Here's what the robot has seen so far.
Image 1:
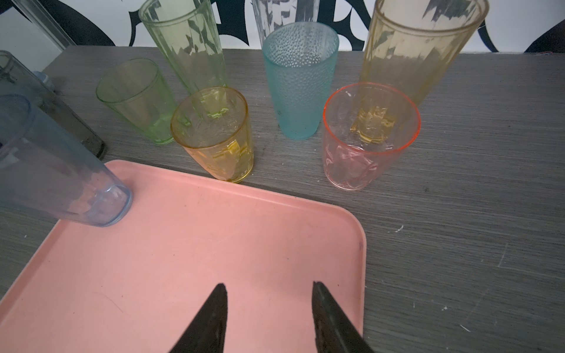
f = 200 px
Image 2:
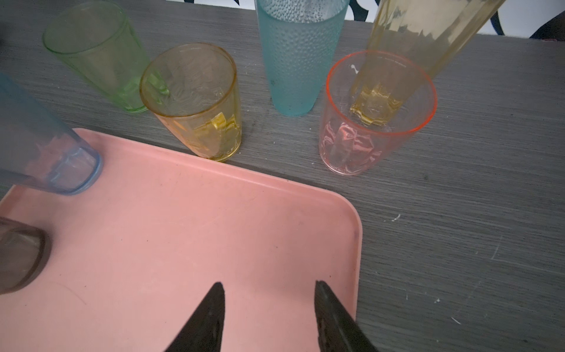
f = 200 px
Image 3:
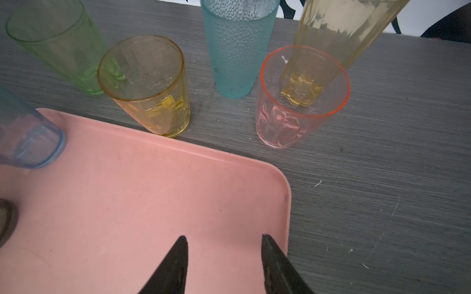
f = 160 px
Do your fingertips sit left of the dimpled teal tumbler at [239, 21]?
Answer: yes
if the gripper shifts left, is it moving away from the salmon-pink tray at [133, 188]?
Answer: no
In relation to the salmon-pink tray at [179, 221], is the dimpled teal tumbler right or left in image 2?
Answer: right
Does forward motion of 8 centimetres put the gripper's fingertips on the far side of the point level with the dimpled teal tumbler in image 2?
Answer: no
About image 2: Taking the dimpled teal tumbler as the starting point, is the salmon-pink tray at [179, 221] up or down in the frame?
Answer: down
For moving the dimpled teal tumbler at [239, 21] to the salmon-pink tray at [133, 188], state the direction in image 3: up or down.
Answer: down
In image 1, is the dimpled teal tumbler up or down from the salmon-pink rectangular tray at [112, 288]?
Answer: up
